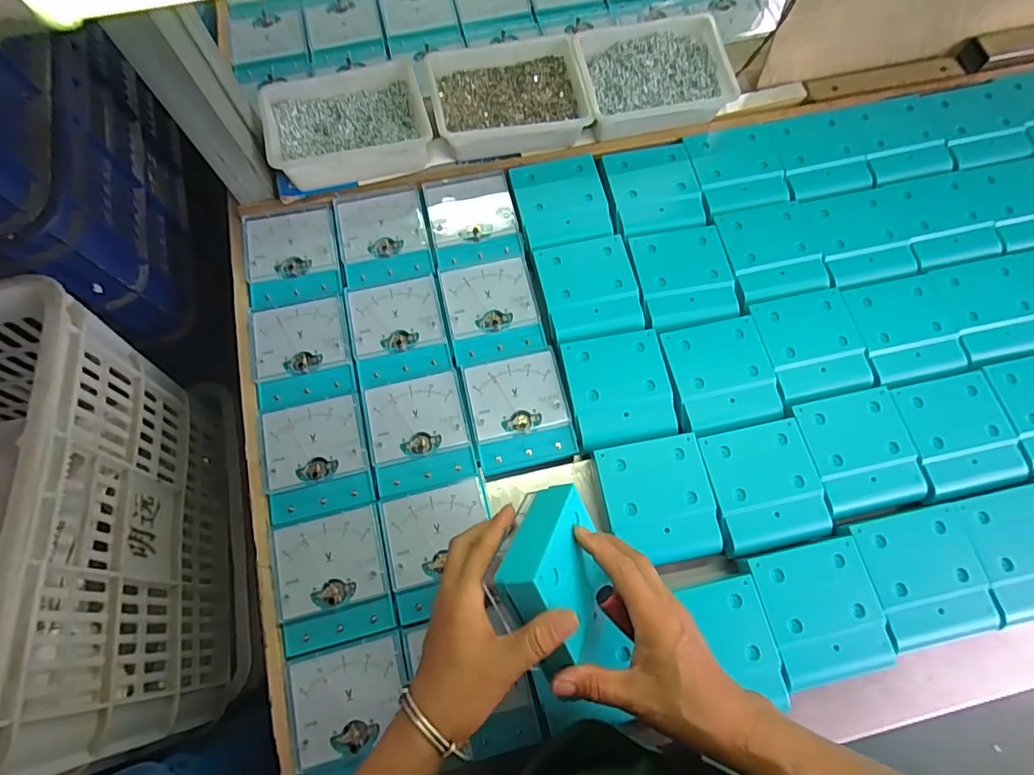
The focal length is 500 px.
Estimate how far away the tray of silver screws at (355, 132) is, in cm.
58.5
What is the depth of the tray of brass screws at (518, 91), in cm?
59.1
